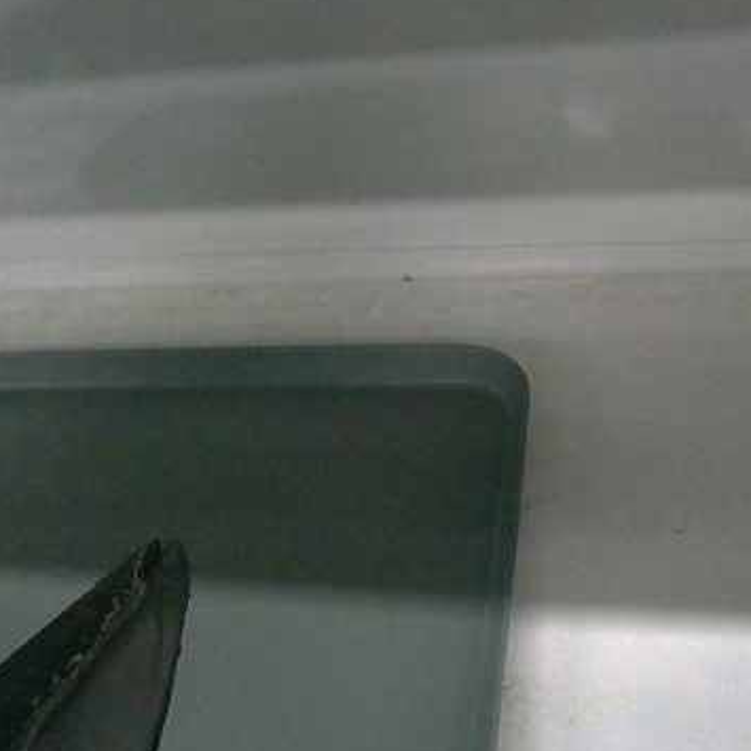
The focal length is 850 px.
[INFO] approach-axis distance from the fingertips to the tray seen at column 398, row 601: 13 cm
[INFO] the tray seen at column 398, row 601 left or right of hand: Left
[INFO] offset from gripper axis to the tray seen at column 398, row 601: Left by 3 cm, down by 14 cm
